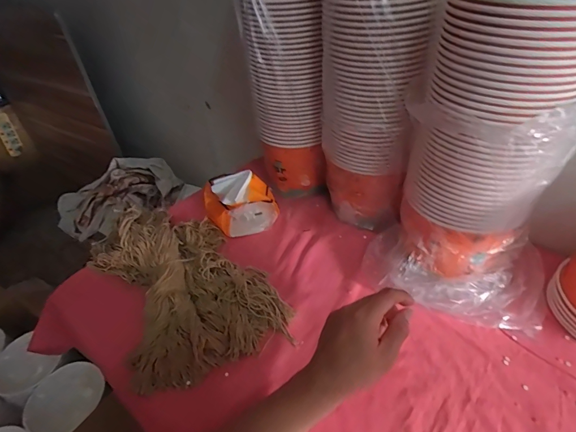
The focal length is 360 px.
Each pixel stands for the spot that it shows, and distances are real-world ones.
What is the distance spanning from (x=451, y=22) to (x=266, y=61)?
0.943ft

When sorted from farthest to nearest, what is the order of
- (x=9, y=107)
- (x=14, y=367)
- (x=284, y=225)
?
(x=9, y=107) > (x=14, y=367) > (x=284, y=225)

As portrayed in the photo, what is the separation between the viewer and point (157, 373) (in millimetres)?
486

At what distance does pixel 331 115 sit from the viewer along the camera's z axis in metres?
0.587

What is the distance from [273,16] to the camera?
1.741ft

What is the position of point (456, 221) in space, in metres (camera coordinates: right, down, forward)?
(0.216, 0.008, 0.460)

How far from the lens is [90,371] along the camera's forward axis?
0.864 m

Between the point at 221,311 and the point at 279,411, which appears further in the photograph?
the point at 221,311

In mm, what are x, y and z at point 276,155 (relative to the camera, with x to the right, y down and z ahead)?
(-23, -119, 710)

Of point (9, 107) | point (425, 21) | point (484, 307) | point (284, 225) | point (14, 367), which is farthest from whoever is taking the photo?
point (9, 107)

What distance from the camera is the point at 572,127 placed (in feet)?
1.146

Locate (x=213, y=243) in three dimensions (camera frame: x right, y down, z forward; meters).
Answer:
(-0.134, 0.051, 0.652)

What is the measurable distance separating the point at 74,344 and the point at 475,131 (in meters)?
0.687

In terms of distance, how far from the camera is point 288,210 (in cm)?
71.2

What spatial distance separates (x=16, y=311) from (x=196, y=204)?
710mm

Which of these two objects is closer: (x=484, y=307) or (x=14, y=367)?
(x=484, y=307)

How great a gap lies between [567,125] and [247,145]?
1.311m

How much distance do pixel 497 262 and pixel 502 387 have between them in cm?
16.7

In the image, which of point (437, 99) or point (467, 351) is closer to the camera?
point (437, 99)

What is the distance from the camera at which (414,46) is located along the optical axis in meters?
0.462

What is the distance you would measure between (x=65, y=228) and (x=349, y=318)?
1.097 metres

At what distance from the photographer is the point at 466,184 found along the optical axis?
1.386 feet

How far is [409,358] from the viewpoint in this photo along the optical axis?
48.6 centimetres
